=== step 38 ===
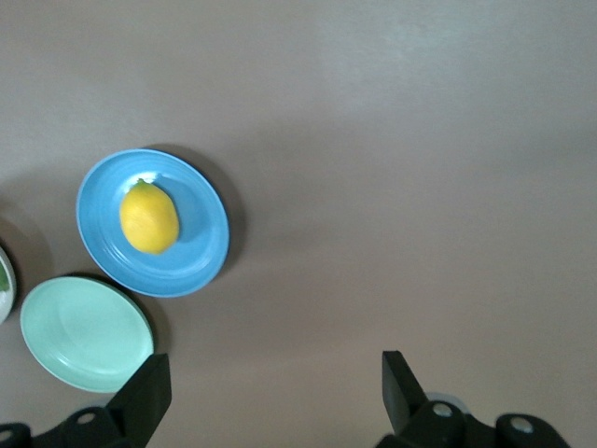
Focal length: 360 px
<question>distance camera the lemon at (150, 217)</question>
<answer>41.0 cm</answer>
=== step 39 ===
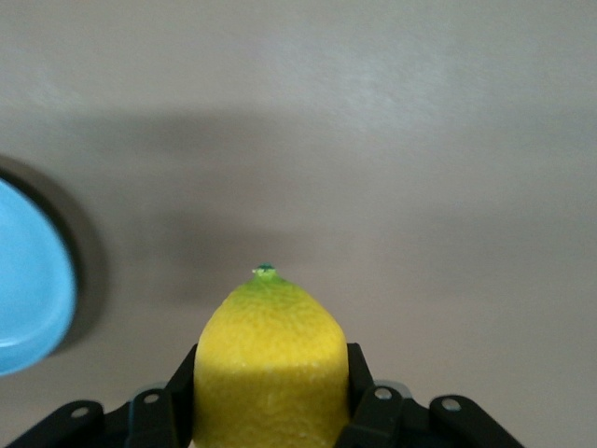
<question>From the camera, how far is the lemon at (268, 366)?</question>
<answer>10.9 cm</answer>
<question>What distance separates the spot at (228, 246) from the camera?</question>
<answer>31.6 cm</answer>
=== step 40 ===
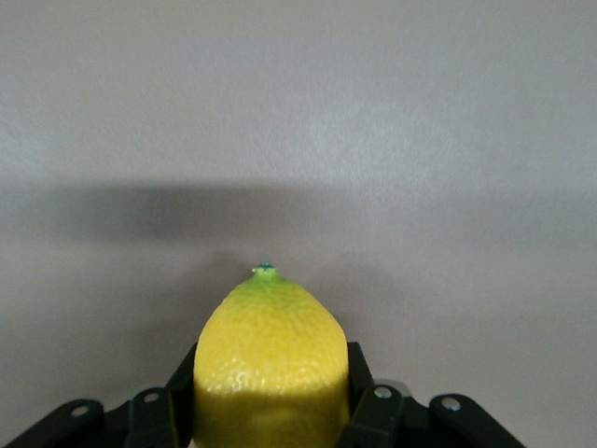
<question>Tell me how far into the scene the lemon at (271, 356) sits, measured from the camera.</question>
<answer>11.3 cm</answer>
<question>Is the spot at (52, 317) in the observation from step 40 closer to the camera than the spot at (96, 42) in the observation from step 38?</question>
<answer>yes</answer>
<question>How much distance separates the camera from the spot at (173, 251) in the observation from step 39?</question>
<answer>31.5 cm</answer>
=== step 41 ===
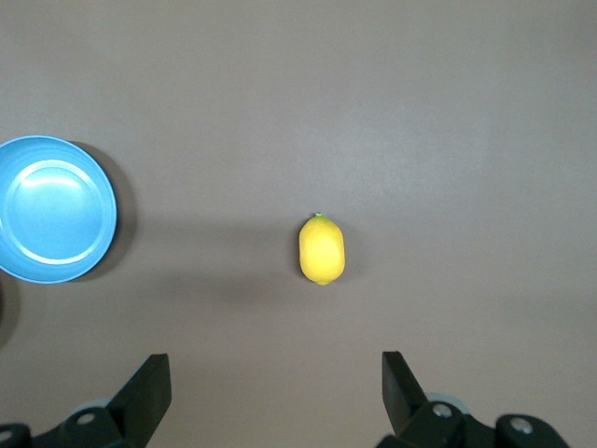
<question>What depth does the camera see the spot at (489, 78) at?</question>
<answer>47.6 cm</answer>
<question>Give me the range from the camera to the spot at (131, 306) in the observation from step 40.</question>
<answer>18.9 cm</answer>
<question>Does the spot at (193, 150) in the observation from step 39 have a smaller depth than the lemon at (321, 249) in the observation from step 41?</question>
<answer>yes</answer>
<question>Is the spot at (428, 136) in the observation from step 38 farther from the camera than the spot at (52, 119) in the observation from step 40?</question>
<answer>yes</answer>
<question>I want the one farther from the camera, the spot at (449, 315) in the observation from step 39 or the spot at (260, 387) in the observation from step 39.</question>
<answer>the spot at (449, 315) in the observation from step 39</answer>
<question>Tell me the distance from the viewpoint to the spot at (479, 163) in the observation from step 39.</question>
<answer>30.2 cm</answer>
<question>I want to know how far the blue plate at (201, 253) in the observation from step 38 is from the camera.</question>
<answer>47.5 cm</answer>
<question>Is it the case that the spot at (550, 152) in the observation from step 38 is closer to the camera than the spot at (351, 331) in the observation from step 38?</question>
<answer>yes</answer>
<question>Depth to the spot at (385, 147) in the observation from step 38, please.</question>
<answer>41.8 cm</answer>
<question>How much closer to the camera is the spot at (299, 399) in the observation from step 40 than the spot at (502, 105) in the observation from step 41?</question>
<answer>37.0 cm</answer>
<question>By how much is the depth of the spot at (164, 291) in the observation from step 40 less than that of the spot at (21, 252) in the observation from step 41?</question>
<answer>30.5 cm</answer>
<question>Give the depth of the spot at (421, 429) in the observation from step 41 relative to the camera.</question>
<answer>9.5 cm</answer>
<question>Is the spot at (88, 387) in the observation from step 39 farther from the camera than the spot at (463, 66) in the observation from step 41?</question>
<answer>no</answer>
